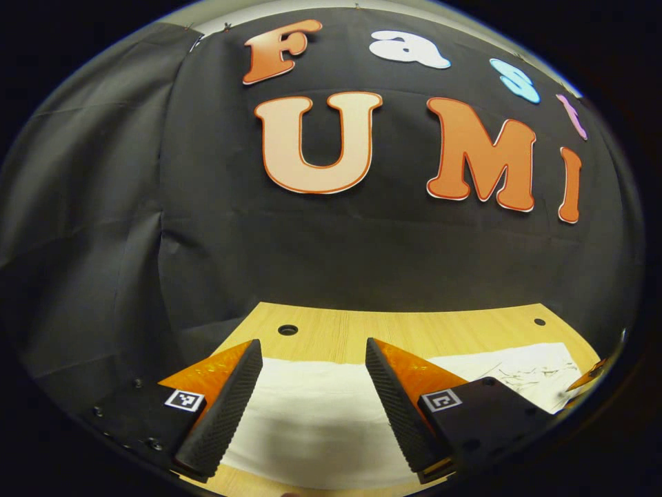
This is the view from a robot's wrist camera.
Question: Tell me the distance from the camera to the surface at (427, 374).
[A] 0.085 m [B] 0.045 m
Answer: A

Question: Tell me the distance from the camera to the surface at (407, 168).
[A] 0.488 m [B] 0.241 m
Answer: A

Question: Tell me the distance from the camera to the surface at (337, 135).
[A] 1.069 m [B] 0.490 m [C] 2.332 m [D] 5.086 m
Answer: B

